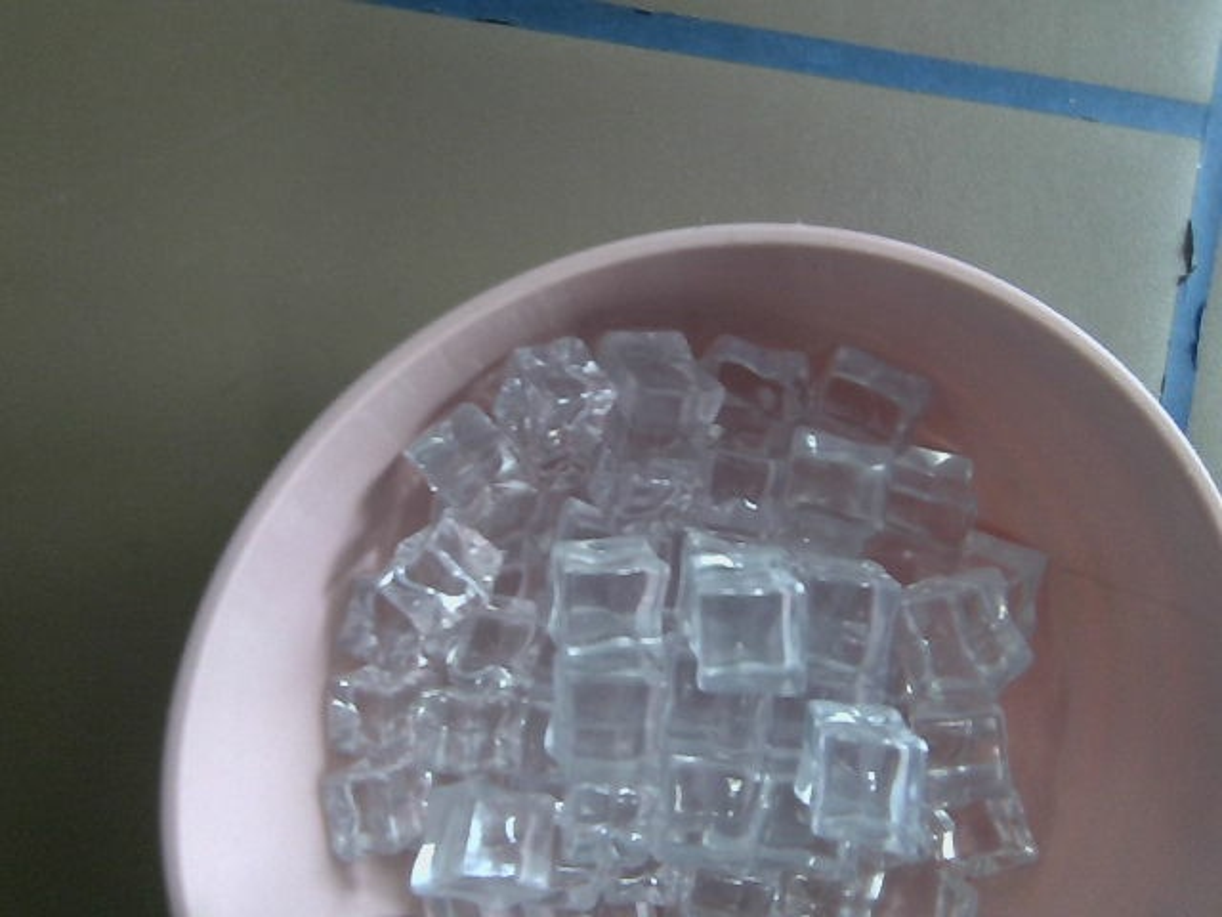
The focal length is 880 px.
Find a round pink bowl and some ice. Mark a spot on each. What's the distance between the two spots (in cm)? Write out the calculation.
Round pink bowl: pixel (1089, 476), depth ≈ 18.2 cm
Ice: pixel (860, 782), depth ≈ 18.6 cm
Offset in the image plane ≈ 7.9 cm
Depth offset = 18.6 − 18.2 = 0.4 cm
Total distance = √(offset in the image plane² + depth offset²) = √(7.9² + 0.4²) = 7.9 cm
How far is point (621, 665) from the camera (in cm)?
19.7
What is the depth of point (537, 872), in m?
0.20
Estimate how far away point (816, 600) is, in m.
0.20
